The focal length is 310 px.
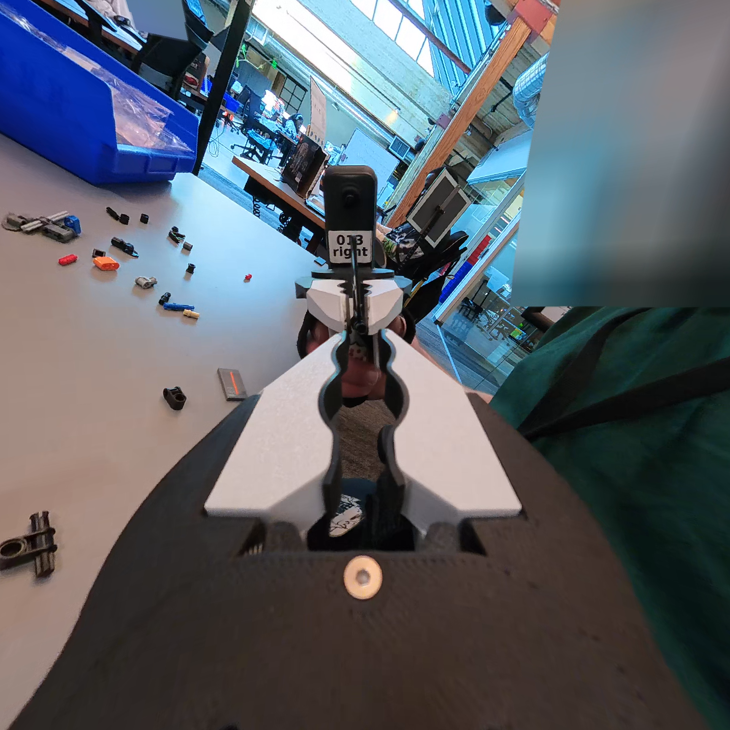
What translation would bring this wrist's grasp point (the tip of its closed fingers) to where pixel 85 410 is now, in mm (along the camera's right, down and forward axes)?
(-149, 40, 11)

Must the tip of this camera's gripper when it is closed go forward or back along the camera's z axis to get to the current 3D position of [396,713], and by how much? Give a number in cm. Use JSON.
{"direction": "back", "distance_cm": 11.5}

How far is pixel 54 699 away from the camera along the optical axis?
0.134ft

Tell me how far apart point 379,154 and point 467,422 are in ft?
18.26

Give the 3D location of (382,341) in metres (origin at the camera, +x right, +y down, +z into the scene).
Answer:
(0.007, -0.009, 0.123)

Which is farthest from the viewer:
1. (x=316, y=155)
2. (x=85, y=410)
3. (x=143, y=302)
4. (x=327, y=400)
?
(x=316, y=155)

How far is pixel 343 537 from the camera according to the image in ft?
0.67

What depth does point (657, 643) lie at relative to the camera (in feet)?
0.38

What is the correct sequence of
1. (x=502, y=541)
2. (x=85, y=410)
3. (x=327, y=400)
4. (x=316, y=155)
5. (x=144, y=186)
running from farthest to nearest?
(x=316, y=155) > (x=144, y=186) > (x=85, y=410) > (x=327, y=400) > (x=502, y=541)

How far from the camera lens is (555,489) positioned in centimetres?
6.7

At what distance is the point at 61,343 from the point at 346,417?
4.597 ft

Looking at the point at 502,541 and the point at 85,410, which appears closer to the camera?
the point at 502,541

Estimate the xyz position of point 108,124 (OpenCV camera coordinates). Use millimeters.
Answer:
(-258, -241, 308)

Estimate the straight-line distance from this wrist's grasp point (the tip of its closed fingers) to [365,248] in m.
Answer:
0.16

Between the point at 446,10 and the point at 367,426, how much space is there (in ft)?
18.92

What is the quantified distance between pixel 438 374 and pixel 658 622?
13.3 centimetres

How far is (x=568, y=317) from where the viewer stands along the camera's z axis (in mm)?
299

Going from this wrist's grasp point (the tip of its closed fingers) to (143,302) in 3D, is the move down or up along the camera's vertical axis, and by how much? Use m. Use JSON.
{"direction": "up", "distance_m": 0.036}

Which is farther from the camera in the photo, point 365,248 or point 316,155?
point 316,155

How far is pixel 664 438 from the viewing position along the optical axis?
0.16 m

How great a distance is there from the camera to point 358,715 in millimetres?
37

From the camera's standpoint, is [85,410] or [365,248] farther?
[365,248]

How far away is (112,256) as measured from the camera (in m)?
0.27

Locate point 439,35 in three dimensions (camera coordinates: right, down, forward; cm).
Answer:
(109.9, -487.8, 453.0)

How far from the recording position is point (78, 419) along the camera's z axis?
0.16 metres

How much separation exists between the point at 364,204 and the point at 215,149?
4958 mm

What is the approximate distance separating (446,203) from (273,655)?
1896mm
